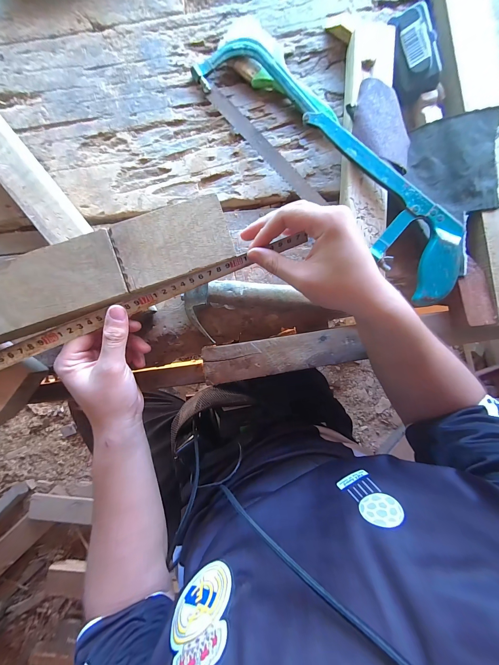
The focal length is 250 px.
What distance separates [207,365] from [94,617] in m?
0.290

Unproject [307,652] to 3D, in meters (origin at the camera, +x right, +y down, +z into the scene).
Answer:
(0.036, 0.195, 0.152)

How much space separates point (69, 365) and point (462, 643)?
33.7 centimetres

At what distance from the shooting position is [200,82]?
13.45 inches

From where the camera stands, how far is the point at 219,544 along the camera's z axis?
0.256m

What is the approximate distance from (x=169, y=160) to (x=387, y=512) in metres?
0.466

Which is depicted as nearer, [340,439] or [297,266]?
[297,266]

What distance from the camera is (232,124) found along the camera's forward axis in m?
0.341

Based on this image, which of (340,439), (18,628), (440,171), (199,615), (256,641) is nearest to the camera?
(256,641)

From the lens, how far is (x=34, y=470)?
987mm

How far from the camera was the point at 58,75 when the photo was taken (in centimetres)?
33.6

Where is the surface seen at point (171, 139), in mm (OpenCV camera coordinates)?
(-108, -268, 348)

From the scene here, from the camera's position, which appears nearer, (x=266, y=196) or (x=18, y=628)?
(x=266, y=196)

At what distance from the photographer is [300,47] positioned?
0.355 meters

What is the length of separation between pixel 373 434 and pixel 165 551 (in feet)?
3.223

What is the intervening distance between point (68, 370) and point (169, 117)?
0.356m

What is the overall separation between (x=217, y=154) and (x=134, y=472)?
0.415 meters

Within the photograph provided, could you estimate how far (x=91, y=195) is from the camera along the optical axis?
1.105 feet

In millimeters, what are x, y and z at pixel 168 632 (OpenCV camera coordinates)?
(-65, 244, 203)

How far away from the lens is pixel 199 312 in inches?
13.20

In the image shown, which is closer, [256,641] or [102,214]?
[256,641]

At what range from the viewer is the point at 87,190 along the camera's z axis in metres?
0.337

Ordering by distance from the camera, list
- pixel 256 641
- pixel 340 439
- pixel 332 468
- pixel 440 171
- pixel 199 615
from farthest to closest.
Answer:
pixel 340 439 > pixel 440 171 > pixel 332 468 > pixel 199 615 > pixel 256 641
